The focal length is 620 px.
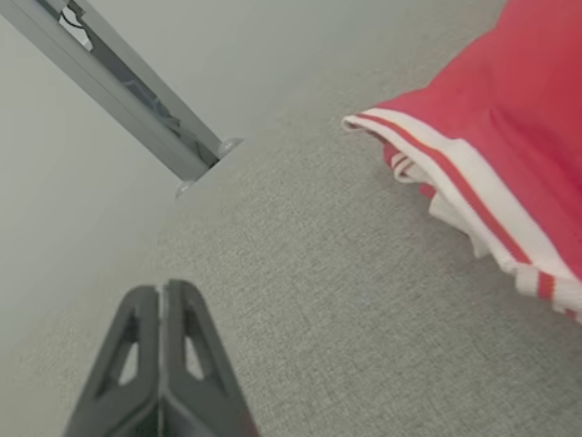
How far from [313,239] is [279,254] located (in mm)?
21

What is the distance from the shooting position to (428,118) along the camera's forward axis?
0.260m

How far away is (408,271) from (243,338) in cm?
8.4

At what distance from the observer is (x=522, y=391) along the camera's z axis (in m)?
0.210

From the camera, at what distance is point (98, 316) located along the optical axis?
1.314 feet

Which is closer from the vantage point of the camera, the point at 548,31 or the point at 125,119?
the point at 548,31

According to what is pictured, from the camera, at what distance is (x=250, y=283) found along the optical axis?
0.323 metres

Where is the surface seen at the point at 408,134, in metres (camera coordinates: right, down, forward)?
(0.044, -0.033, 0.255)

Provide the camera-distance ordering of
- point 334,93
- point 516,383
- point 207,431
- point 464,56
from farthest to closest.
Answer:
point 334,93 > point 464,56 > point 516,383 > point 207,431

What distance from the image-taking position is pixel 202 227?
397 millimetres

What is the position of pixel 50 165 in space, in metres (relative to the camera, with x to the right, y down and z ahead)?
(-0.290, -0.066, 0.711)

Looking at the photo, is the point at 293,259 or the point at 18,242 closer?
the point at 293,259

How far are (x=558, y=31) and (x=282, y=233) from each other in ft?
0.531

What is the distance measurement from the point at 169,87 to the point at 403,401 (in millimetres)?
560

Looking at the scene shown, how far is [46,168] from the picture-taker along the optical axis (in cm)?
71.1

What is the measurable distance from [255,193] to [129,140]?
393 millimetres

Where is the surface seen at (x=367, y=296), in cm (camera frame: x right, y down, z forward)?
(3.1, 3.2, 27.0)

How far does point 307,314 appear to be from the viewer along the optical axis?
0.283 m

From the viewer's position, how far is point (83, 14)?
0.652 meters

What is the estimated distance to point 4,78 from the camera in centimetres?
65.5

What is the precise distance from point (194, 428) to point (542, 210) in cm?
14.3

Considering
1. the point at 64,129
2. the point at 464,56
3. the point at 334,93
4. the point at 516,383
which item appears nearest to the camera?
the point at 516,383
